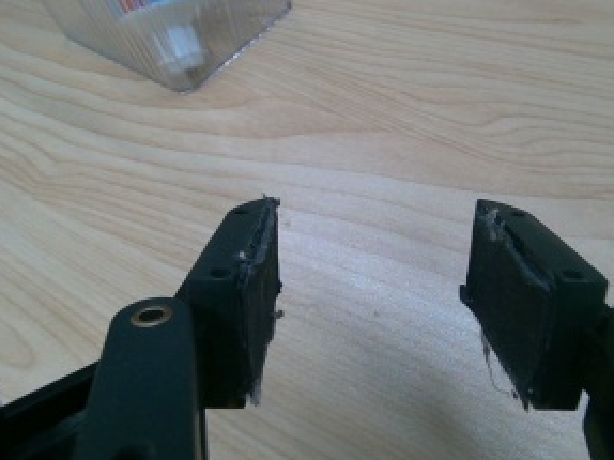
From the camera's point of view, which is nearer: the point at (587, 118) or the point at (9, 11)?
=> The point at (587, 118).
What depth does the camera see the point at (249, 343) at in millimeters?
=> 78 mm.
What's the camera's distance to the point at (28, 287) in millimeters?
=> 168 mm.
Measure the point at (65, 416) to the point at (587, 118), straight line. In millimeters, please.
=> 188 mm.
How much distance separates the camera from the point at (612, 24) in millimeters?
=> 197 mm.
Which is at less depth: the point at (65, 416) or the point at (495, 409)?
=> The point at (65, 416).
